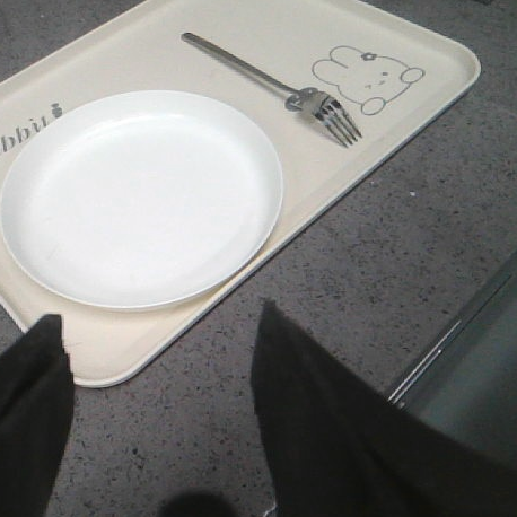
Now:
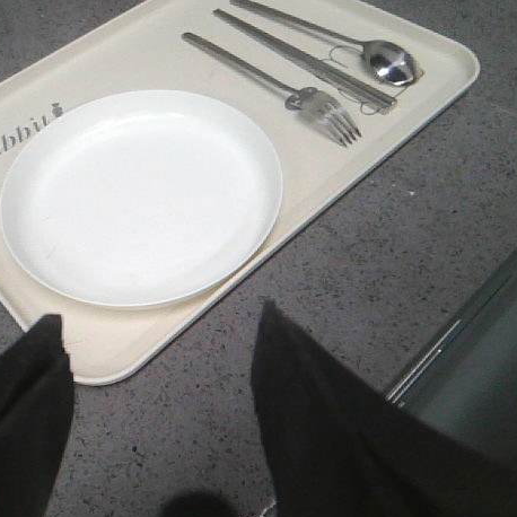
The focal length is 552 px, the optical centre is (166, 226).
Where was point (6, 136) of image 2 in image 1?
[5, 136]
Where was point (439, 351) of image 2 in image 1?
[439, 352]
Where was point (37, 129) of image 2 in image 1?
[37, 129]
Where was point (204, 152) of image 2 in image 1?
[204, 153]
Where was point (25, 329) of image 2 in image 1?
[24, 330]
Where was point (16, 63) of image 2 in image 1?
[15, 64]
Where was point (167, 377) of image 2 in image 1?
[168, 379]
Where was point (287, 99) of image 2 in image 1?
[287, 100]
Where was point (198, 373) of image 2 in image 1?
[198, 374]
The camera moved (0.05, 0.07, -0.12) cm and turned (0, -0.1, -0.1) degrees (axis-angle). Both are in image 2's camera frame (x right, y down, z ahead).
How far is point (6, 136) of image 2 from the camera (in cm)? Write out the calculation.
Same point in image 1: (5, 136)
Lens distortion: small
Corrected for the turn = (5, 136) rotated by (0, 0.1, 0.1) degrees = (6, 136)
Parallax in x = 6 - 6 = 0 px, too small to triangulate
Estimated depth ≈ 42.7 cm
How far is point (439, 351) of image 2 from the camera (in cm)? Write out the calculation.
Same point in image 1: (439, 352)
Lens distortion: small
Corrected for the turn = (439, 352) rotated by (0, 0.1, 0.1) degrees = (440, 353)
Parallax in y = 353 - 351 = 2 px, too small to triangulate
Estimated depth ≈ 29.3 cm
